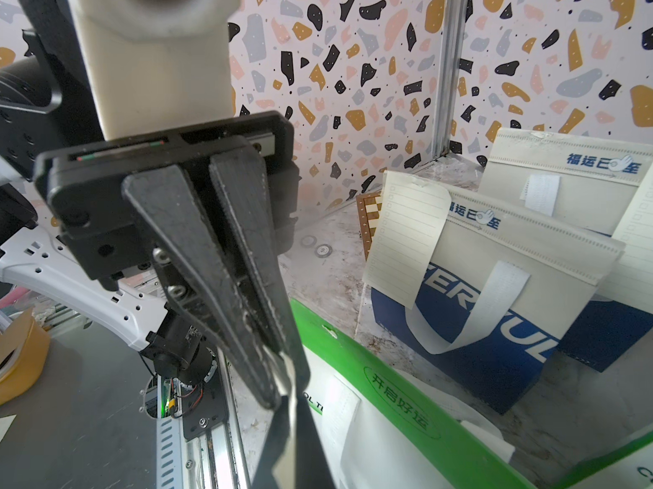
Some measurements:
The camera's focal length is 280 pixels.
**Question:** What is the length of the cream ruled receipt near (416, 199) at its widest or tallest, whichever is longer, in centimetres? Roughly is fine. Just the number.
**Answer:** 14

